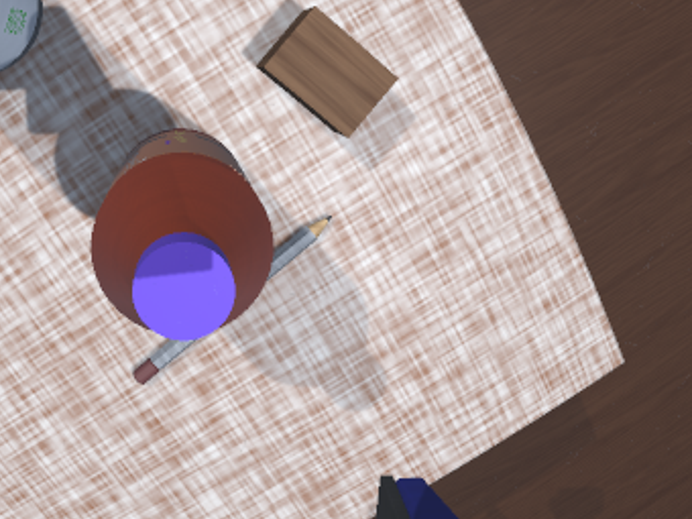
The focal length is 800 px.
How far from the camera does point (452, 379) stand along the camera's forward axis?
45.2cm

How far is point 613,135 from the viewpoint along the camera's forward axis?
1451 mm

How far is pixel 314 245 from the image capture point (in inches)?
16.34

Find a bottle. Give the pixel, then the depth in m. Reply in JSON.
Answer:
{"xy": [182, 263], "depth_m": 0.225}

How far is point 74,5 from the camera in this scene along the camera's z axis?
14.17 inches

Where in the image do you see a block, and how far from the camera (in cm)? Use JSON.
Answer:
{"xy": [326, 72], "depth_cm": 35.7}

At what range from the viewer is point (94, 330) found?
1.319ft

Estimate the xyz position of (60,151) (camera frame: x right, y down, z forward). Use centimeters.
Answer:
(-14.1, -5.5, 37.6)

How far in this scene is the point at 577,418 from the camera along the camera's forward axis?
1590 millimetres

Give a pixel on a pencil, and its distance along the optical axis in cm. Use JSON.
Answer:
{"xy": [279, 263], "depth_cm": 40.5}

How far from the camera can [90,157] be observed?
0.38m

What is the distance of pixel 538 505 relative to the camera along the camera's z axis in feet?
5.34
